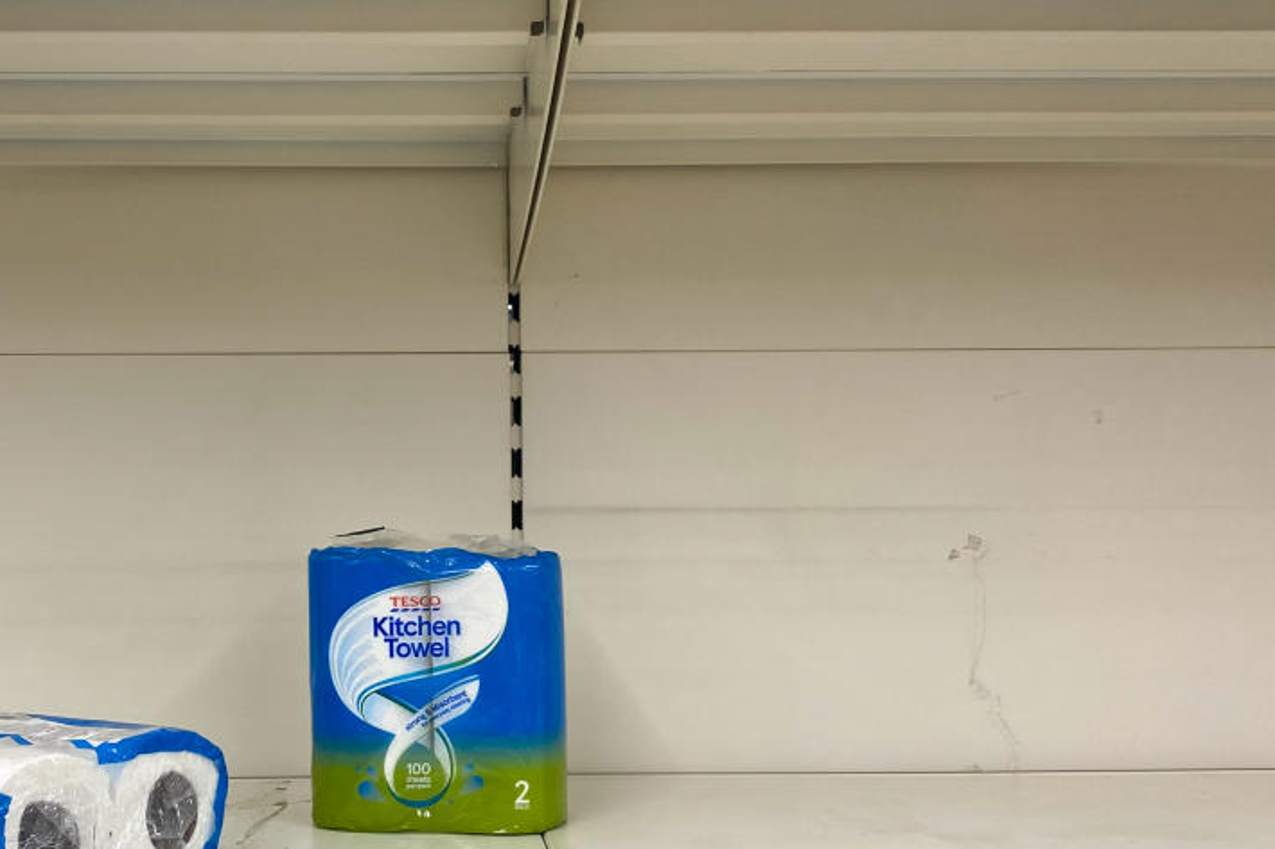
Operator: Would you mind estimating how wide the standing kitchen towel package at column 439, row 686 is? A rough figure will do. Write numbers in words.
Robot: Twenty-one centimetres
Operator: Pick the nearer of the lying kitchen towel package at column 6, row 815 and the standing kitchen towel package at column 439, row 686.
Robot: The lying kitchen towel package
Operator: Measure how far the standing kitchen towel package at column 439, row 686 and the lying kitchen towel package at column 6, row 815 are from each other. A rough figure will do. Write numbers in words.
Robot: Forty centimetres
